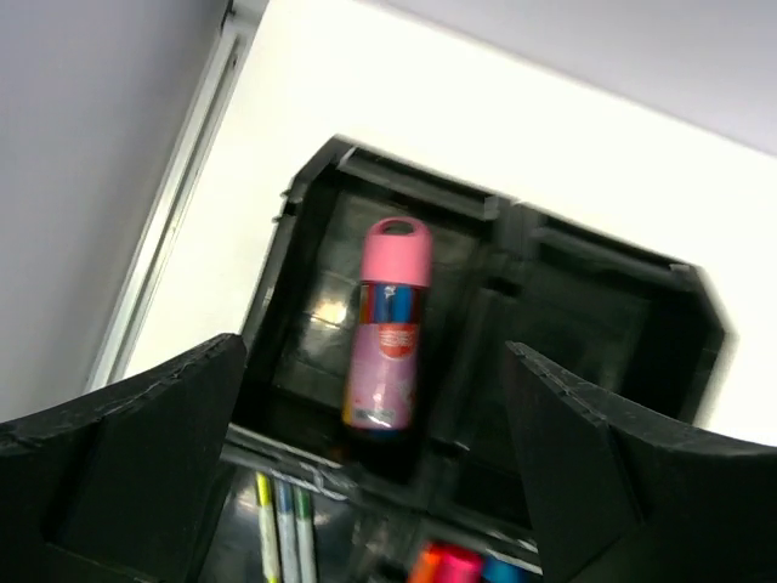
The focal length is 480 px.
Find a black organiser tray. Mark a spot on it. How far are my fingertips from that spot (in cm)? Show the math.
Where the fingertips would meet: pixel (369, 349), depth ≈ 14.9 cm
Black organiser tray: pixel (619, 312), depth ≈ 32.7 cm
Ahead = object depth - fingertip depth = 32.7 - 14.9 = 17.8 cm
Right of the fingertips ≈ 16.5 cm
Down from the fingertips ≈ -0.5 cm
Distance = √(ahead² + right² + down²) = √(17.8² + 16.5² + (-0.5)²) = 24.3 cm
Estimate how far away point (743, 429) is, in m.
0.326
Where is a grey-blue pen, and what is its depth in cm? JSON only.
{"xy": [284, 498], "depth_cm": 32.3}
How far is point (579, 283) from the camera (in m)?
0.327
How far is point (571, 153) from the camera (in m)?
0.332
